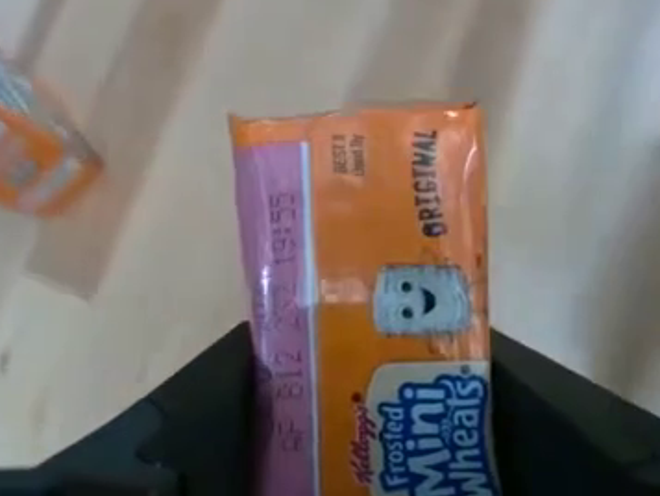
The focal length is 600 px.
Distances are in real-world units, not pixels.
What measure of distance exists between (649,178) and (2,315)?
333mm

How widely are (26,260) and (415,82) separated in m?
0.23

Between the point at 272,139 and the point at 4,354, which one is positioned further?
the point at 4,354

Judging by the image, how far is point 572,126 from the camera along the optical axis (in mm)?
294

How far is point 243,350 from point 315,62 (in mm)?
252

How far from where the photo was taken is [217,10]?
12.78 inches

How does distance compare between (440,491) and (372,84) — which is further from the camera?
(372,84)

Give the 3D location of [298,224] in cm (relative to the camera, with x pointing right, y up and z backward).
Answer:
(-0.5, 0.4, -9.1)

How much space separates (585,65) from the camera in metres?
0.30

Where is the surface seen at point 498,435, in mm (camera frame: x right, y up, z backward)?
(24, -27, -88)

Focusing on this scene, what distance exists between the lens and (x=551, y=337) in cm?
27.9

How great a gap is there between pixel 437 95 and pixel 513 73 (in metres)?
0.04

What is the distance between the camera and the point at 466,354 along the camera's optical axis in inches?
3.54

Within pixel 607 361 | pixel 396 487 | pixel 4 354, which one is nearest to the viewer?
pixel 396 487

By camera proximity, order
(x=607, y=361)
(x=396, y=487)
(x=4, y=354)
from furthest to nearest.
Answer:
(x=4, y=354) > (x=607, y=361) > (x=396, y=487)

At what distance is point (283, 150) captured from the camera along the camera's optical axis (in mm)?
92

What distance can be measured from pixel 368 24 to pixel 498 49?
67 millimetres

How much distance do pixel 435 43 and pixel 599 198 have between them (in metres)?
0.11

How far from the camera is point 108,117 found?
32.2 cm

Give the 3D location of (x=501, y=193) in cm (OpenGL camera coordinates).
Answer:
(8.3, 2.7, -29.2)

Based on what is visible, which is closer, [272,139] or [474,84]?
[272,139]

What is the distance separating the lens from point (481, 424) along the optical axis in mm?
89

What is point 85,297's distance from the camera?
30.7cm
